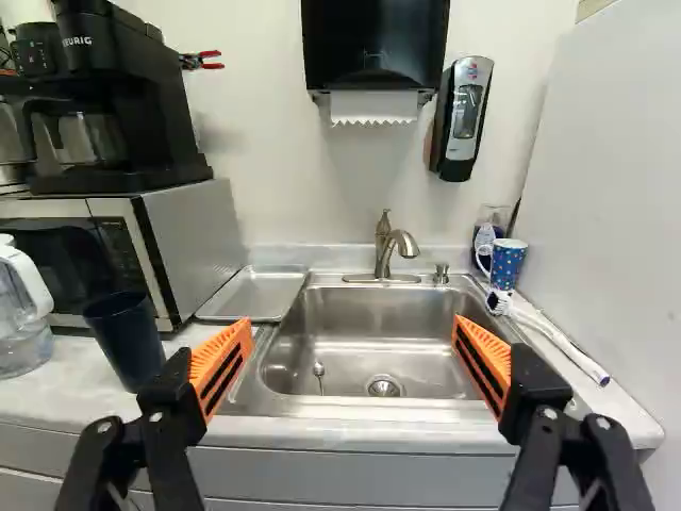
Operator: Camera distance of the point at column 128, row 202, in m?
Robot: About 0.445 meters.
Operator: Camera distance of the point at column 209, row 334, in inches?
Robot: About 23.6 inches.
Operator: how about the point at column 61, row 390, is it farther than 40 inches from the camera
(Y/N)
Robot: N.
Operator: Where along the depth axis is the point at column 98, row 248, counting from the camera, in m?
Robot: About 0.486 meters.
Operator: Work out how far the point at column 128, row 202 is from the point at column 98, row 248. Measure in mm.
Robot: About 130 millimeters.
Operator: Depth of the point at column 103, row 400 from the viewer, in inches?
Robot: About 17.2 inches.
